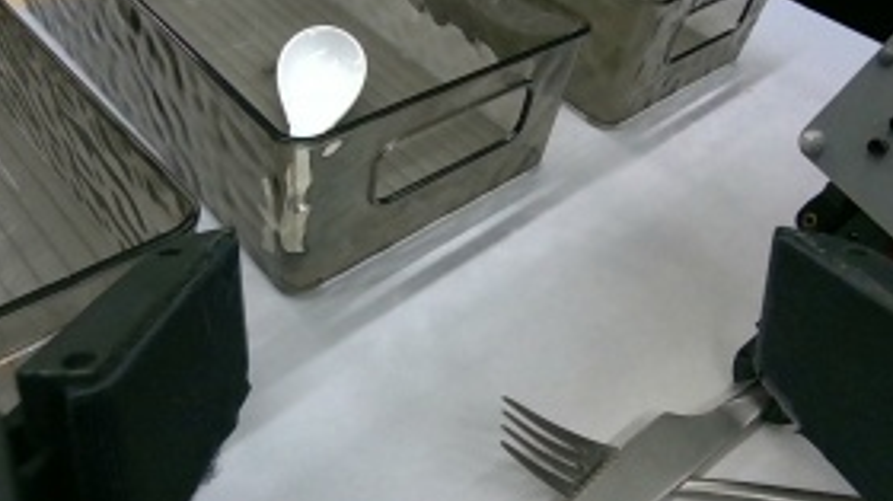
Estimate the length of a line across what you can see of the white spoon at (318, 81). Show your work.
True size ≈ 3.9 cm
Endpoints: (279, 81), (361, 81)
Size in pixels = 361 - 279 = 82 px
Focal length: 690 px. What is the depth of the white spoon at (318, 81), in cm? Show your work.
Depth = focal length · true size / size in pixels = 690 · 3.9 / 82 = 32.8 cm
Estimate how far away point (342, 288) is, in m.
0.268
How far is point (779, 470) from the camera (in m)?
0.240
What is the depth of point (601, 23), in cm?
34.3
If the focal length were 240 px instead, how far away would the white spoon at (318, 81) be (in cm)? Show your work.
Depth = focal length · true size / size in pixels = 240 · 3.9 / 82 = 11.4 cm
